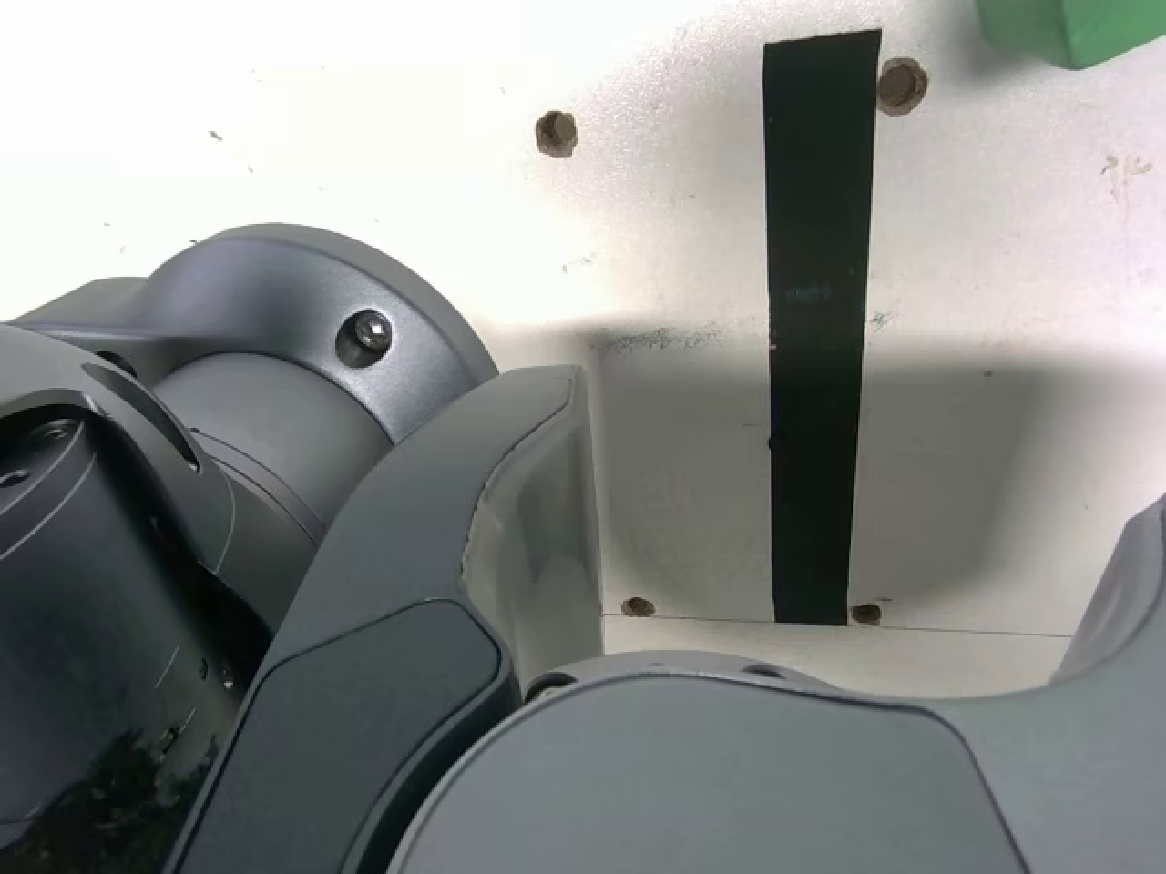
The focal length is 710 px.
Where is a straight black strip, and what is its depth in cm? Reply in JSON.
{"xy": [820, 82], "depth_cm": 12.9}
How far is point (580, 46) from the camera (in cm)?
13.3
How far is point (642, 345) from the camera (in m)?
0.17
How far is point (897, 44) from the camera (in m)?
0.12
